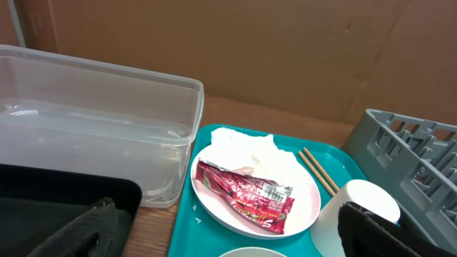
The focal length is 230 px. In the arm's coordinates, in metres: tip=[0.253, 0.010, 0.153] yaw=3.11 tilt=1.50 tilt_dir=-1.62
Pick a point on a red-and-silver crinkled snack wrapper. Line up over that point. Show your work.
Red-and-silver crinkled snack wrapper: at (246, 196)
Where the gripper would land: below the image
Error right in the image: about 0.053 m
Error up in the image: about 0.142 m
Image right, in the arm's axes = (cos(yaw), sin(yaw)) = (cos(3.11), sin(3.11)) = (-1.000, 0.032)
Image up, in the arm's axes = (-sin(yaw), cos(yaw)) = (-0.032, -1.000)
Move = error right * image right + error up * image up = 0.053 * (-1.000, 0.032) + 0.142 * (-0.032, -1.000) = (-0.058, -0.140) m
New position = tip + move = (0.253, 0.010) + (-0.058, -0.140) = (0.195, -0.130) m
Length of the move = sqrt((-0.058)^2 + (-0.140)^2) = 0.152 m
Lined up before moving (within 0.02 m)? 0.152 >= 0.02, so no
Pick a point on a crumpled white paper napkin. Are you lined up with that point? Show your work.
Crumpled white paper napkin: at (243, 145)
Where the gripper would land: below the image
Error right in the image: about 0.051 m
Error up in the image: about 0.244 m
Image right, in the arm's axes = (cos(yaw), sin(yaw)) = (cos(3.11), sin(3.11)) = (-1.000, 0.032)
Image up, in the arm's axes = (-sin(yaw), cos(yaw)) = (-0.032, -1.000)
Move = error right * image right + error up * image up = 0.051 * (-1.000, 0.032) + 0.244 * (-0.032, -1.000) = (-0.059, -0.242) m
New position = tip + move = (0.253, 0.010) + (-0.059, -0.242) = (0.194, -0.232) m
Length of the move = sqrt((-0.059)^2 + (-0.242)^2) = 0.249 m
Lined up (within 0.02 m)? 0.249 >= 0.02, so no
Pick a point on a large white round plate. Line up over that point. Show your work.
Large white round plate: at (308, 203)
Where the gripper would land: below the image
Error right in the image: about 0.149 m
Error up in the image: about 0.164 m
Image right, in the arm's axes = (cos(yaw), sin(yaw)) = (cos(3.11), sin(3.11)) = (-1.000, 0.032)
Image up, in the arm's axes = (-sin(yaw), cos(yaw)) = (-0.032, -1.000)
Move = error right * image right + error up * image up = 0.149 * (-1.000, 0.032) + 0.164 * (-0.032, -1.000) = (-0.154, -0.159) m
New position = tip + move = (0.253, 0.010) + (-0.154, -0.159) = (0.099, -0.149) m
Length of the move = sqrt((-0.154)^2 + (-0.159)^2) = 0.221 m
Lined up before moving (within 0.02 m)? 0.221 >= 0.02, so no
